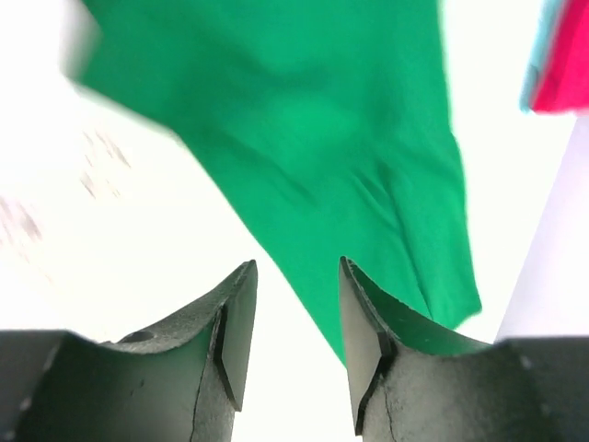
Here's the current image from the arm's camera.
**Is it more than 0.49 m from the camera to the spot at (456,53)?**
no

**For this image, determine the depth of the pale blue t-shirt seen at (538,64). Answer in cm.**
38.5 cm

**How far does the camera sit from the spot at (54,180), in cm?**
15.1 cm

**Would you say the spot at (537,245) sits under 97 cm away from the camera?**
yes

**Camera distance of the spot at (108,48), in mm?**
146 mm

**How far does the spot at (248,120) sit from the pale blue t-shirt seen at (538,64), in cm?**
36.2 cm

